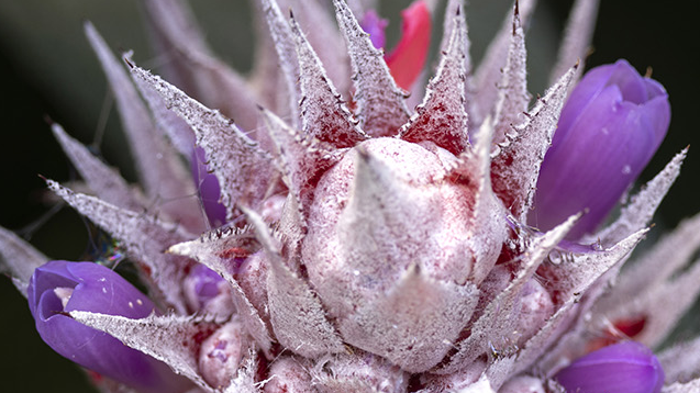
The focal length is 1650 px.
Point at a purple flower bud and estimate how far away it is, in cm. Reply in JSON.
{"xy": [600, 146], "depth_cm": 12.1}
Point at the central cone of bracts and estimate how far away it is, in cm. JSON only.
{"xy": [382, 356], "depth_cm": 11.1}
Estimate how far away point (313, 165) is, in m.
0.111
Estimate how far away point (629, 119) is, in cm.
12.0
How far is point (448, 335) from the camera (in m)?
0.110
